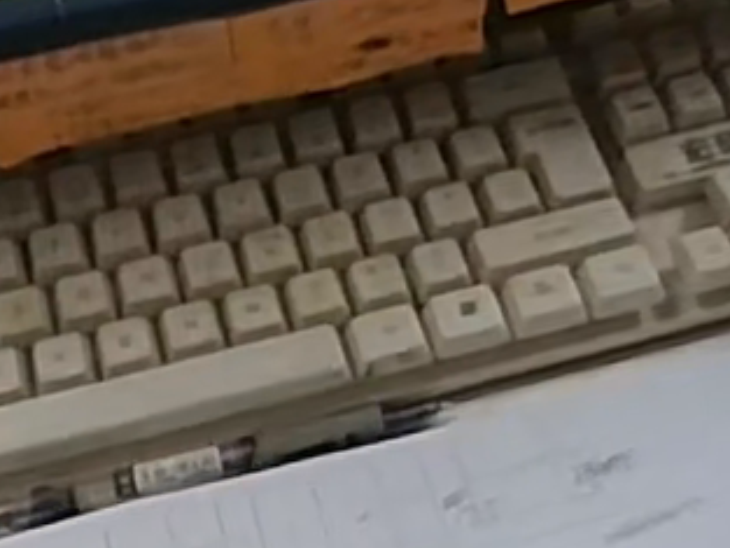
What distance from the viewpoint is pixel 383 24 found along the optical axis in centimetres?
44.1

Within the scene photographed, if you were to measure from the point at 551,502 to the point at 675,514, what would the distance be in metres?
0.03

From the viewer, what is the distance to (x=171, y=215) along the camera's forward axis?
0.46 m

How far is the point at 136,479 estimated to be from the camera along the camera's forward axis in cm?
42.0

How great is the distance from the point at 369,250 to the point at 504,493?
85mm

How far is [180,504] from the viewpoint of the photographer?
1.355 feet

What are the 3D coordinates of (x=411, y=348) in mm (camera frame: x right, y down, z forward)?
(13, 22, 433)

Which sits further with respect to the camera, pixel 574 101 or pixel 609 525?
pixel 574 101

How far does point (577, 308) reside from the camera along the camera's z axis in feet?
1.45

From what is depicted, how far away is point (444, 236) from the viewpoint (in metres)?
0.45

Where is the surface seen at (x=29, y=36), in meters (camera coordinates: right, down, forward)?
(-0.095, -0.067, 0.424)

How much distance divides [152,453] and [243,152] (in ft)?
0.34

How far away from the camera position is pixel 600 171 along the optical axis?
46.3 centimetres

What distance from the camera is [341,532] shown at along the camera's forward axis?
16.02 inches

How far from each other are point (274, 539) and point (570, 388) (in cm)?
9.8

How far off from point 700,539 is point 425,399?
8.9 centimetres

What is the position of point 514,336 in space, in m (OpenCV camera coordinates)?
(0.044, 0.018, 0.438)

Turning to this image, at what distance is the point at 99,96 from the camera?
431 millimetres

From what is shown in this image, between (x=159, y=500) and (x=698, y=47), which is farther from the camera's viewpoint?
(x=698, y=47)

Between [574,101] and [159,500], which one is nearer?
[159,500]

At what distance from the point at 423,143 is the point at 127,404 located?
0.12 m
